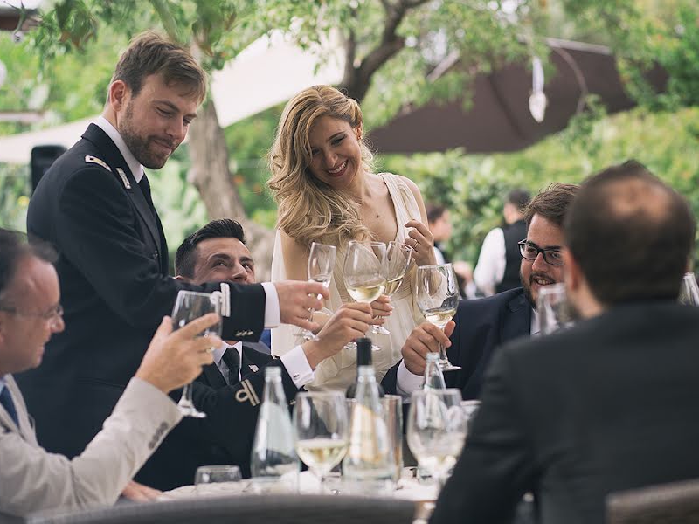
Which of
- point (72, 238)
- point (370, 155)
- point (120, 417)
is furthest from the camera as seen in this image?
point (370, 155)

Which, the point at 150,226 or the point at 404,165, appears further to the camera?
the point at 404,165

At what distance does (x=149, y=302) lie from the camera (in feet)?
9.78

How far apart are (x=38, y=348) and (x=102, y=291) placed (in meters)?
0.66

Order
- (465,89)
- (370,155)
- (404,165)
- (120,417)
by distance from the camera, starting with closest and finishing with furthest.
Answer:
(120,417) < (370,155) < (465,89) < (404,165)

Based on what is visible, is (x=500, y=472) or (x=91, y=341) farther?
(x=91, y=341)

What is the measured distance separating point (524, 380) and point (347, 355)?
227 cm

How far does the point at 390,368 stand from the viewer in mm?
3869

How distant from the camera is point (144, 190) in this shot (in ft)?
11.4

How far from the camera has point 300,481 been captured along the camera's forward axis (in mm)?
2873

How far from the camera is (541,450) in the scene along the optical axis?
1729 millimetres

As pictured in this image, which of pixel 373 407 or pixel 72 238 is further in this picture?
pixel 72 238

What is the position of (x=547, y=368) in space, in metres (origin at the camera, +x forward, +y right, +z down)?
(1.75, 0.34, 0.18)

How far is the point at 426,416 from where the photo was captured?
2.44 metres

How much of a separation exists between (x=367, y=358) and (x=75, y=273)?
107 centimetres

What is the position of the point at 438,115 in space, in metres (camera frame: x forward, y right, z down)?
(9.88, 0.86, -1.42)

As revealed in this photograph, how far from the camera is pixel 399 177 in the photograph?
444 centimetres

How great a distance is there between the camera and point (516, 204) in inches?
341

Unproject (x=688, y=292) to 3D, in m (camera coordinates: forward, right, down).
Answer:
(3.20, 1.07, 0.09)

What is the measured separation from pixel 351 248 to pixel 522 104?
7213 mm

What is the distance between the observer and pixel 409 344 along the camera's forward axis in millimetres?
3445

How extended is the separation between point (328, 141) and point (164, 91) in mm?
813

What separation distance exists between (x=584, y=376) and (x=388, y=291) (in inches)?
67.1
